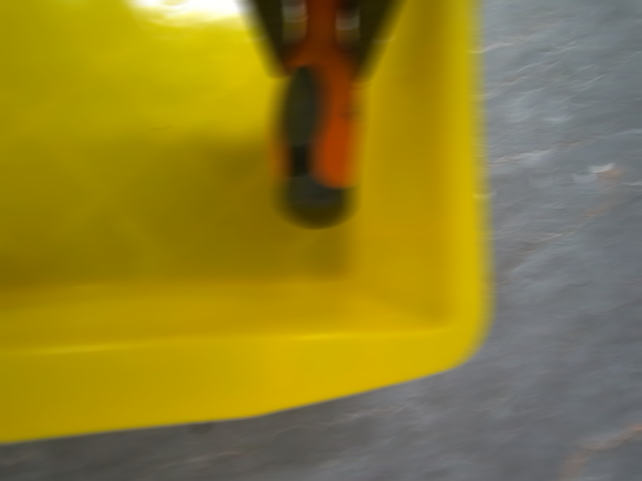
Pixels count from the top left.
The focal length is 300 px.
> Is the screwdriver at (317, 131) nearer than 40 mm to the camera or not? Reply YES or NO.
NO
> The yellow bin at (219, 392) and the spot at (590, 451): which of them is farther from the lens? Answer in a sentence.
Comparing the spot at (590, 451) and the yellow bin at (219, 392), the more distant object is the spot at (590, 451).
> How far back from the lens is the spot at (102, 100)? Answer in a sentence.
The spot at (102, 100) lies at roughly 115 mm from the camera.
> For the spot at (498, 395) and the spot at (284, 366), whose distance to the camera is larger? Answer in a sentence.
Between the spot at (498, 395) and the spot at (284, 366), the more distant from the lens is the spot at (498, 395).
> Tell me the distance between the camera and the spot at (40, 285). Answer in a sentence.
The camera sees the spot at (40, 285) at a depth of 110 mm.
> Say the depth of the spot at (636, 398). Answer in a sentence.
The camera sees the spot at (636, 398) at a depth of 191 mm.
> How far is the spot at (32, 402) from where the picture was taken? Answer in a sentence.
Measured from the camera, the spot at (32, 402) is 61 mm away.
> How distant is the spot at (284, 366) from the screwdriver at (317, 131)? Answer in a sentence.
A straight line from the screwdriver at (317, 131) to the spot at (284, 366) would be 56 mm long.
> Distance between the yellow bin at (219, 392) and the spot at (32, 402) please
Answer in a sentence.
The real-world distance between the yellow bin at (219, 392) and the spot at (32, 402) is approximately 38 mm.
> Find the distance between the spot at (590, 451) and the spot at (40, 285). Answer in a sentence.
The spot at (590, 451) and the spot at (40, 285) sit about 295 mm from each other.
